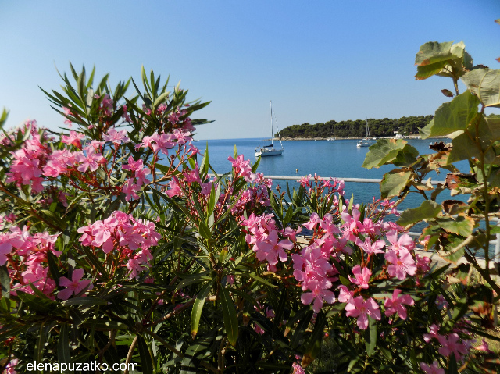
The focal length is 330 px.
How far does the camera sit from the flower cluster located at [123, 240], in mm? Roughly is fine.
635 millimetres
please estimate depth for the green leaf located at [229, 315]
[mm] Roughly is fine.
624 millimetres
Estimate depth: the surface at [47, 314]. [mm] Roughly is fine.
620 millimetres
what is distance of the surface at [24, 258] to the camera
[mm] Roughly is fine.
633 millimetres
what depth is the surface at [369, 312] at
[mm] Roughly is fine.
615 millimetres
